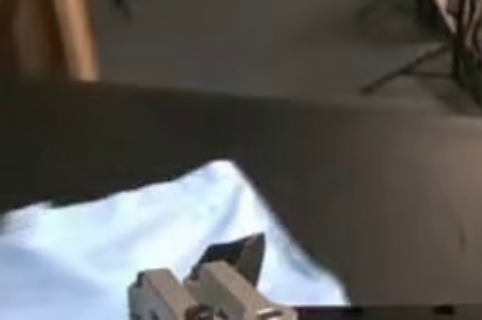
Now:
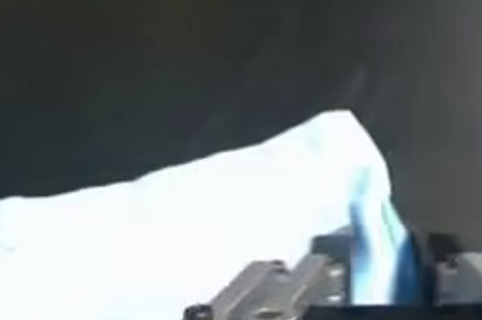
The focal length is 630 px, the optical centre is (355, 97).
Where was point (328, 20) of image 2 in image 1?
[220, 117]
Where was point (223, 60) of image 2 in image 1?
[154, 140]
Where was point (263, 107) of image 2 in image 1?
[179, 163]
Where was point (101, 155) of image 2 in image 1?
[83, 190]
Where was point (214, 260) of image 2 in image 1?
[155, 223]
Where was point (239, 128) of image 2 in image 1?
[165, 173]
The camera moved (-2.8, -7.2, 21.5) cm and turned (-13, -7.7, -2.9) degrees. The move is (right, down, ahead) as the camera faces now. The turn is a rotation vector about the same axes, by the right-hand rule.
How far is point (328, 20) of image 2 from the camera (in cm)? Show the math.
Match in image 1: (220, 117)
Lens distortion: small
With the camera's turn undone = (220, 117) rotated by (13, 7.7, 2.9) degrees = (308, -31)
Disparity in y = -31 − 20 = -51 px
Pixels from centre = -31 − 97 = -128 px
Depth = (focal length × move down − pixels from centre × move ahead) ÷ disparity = (630 × (-7.2) − (-128) × 21.5) ÷ (-51) = (-4536 − (-2752)) ÷ (-51) = -1784 ÷ (-51) = 35.0 cm
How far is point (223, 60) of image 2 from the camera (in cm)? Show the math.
Match in image 1: (154, 140)
Lens distortion: small
With the camera's turn undone = (154, 140) rotated by (13, 7.7, 2.9) degrees = (244, -11)
Disparity in y = -11 − 60 = -71 px
Pixels from centre = -11 − 97 = -108 px
Depth = (focal length × move down − pixels from centre × move ahead) ÷ disparity = (630 × (-7.2) − (-108) × 21.5) ÷ (-71) = (-4536 − (-2322)) ÷ (-71) = -2214 ÷ (-71) = 31.2 cm
